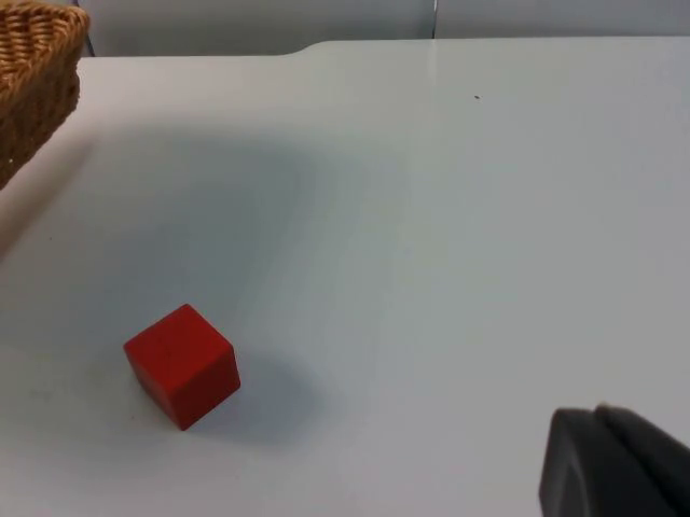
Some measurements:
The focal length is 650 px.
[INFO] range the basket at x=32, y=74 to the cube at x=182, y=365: 9 inches
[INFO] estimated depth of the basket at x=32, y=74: 19 inches
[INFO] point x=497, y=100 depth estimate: 27 inches
